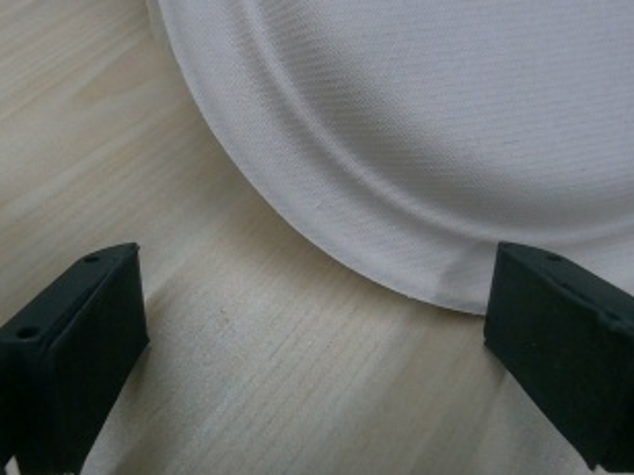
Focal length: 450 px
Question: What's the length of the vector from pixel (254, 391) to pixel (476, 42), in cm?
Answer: Approx. 9.6 centimeters

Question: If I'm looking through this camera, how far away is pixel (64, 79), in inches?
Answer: Approx. 5.5 inches

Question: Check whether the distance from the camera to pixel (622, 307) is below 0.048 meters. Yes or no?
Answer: No

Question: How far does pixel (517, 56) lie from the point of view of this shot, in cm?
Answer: Approx. 10.9 centimeters

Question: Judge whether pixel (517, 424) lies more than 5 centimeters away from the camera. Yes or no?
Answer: Yes

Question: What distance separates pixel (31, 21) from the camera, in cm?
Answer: Approx. 15.3 centimeters

